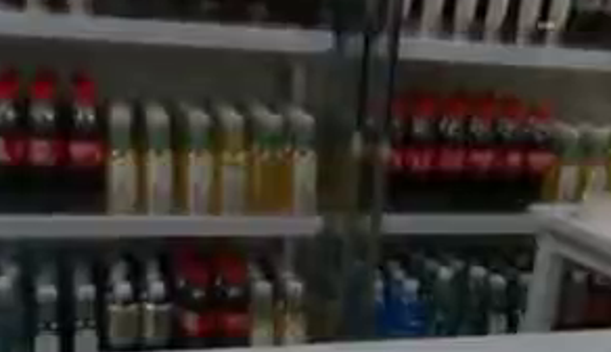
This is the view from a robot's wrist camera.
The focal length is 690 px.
The point at (319, 99) has a depth from the camera of 1.5 m.
Looking through the camera, the point at (570, 265) is about 1.6 m away.
Along the camera's viewing axis, the point at (170, 248) is 1.5 m out.
The depth at the point at (118, 185) is 1.3 m.
Between the point at (34, 68) and the point at (82, 300), the lens is nearest to the point at (82, 300).
The estimated depth of the point at (404, 158) from the camera is 1.5 m.
